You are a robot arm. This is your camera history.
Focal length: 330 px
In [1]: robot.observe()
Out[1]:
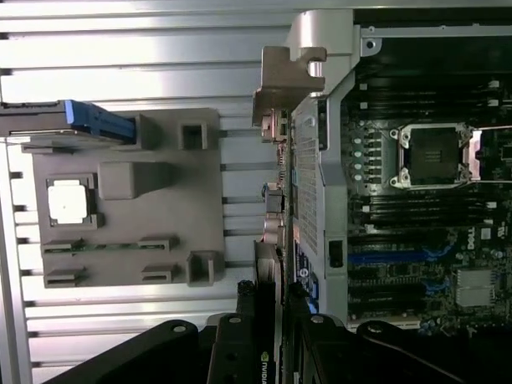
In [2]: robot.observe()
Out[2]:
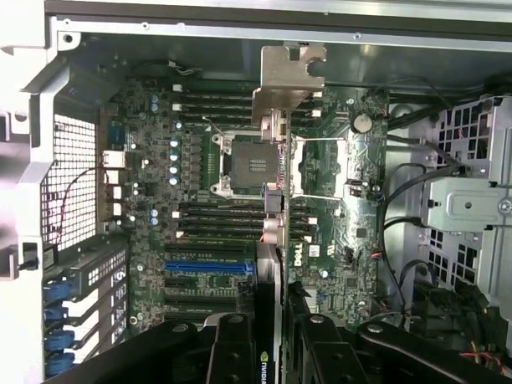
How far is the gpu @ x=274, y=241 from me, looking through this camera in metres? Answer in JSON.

{"estimate_m": 0.155}

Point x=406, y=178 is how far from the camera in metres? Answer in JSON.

{"estimate_m": 0.374}

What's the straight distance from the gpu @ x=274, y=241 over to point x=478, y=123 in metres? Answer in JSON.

{"estimate_m": 0.267}

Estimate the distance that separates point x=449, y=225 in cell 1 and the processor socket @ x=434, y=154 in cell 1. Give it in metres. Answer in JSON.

{"estimate_m": 0.086}

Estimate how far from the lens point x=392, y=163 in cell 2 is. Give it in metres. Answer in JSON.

{"estimate_m": 0.376}

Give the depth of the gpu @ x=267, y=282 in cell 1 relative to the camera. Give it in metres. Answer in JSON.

{"estimate_m": 0.143}

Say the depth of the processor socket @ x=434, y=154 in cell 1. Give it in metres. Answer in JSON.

{"estimate_m": 0.380}

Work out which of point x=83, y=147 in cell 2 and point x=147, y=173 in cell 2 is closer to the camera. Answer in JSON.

{"estimate": "point x=83, y=147 in cell 2"}

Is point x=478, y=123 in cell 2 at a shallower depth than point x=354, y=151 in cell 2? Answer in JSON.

{"estimate": true}

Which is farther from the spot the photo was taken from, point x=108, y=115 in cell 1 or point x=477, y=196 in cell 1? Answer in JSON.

{"estimate": "point x=477, y=196 in cell 1"}

